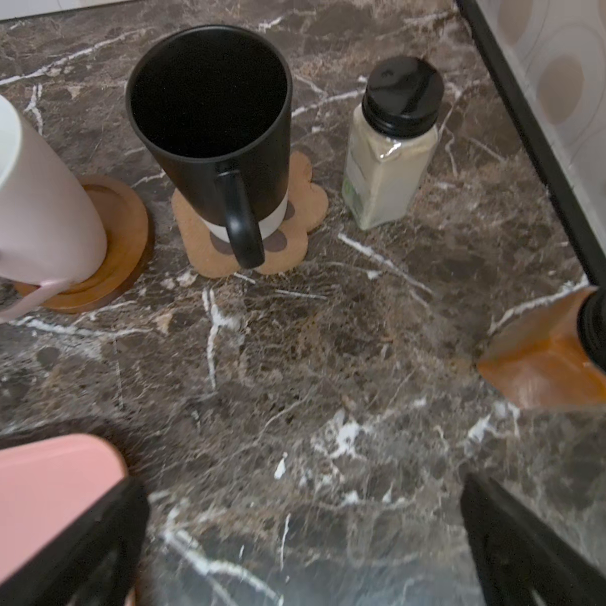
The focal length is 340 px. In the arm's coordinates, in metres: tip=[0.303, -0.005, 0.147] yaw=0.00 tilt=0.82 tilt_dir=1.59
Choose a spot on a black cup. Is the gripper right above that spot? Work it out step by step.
Black cup: pixel (210, 85)
Going straight down, the gripper lands at: (307, 460)
Error right in the picture ~ -0.058 m
Error up in the picture ~ 0.209 m
Picture right, in the arm's axes = (cos(yaw), sin(yaw)) = (cos(0.00), sin(0.00)) = (1.000, 0.000)
Picture up, in the arm's axes = (-sin(yaw), cos(yaw)) = (0.000, 1.000)
Move = error right * picture right + error up * picture up = -0.058 * (1.000, 0.000) + 0.209 * (0.000, 1.000) = (-0.058, 0.209) m
New position = tip + move = (0.303, -0.005) + (-0.058, 0.209) = (0.245, 0.204) m
Distance to move = sqrt((-0.058)**2 + 0.209**2) = 0.217 m
Lined up (within 0.02 m)? 0.217 >= 0.02, so no
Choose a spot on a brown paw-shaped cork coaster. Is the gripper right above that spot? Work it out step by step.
Brown paw-shaped cork coaster: pixel (213, 261)
Going straight down, the gripper lands at: (307, 460)
Error right in the picture ~ -0.071 m
Error up in the picture ~ 0.133 m
Picture right, in the arm's axes = (cos(yaw), sin(yaw)) = (cos(0.00), sin(0.00)) = (1.000, 0.000)
Picture up, in the arm's axes = (-sin(yaw), cos(yaw)) = (0.000, 1.000)
Move = error right * picture right + error up * picture up = -0.071 * (1.000, 0.000) + 0.133 * (0.000, 1.000) = (-0.071, 0.133) m
New position = tip + move = (0.303, -0.005) + (-0.071, 0.133) = (0.232, 0.128) m
Distance to move = sqrt((-0.071)**2 + 0.133**2) = 0.151 m
Lined up (within 0.02 m)? 0.151 >= 0.02, so no
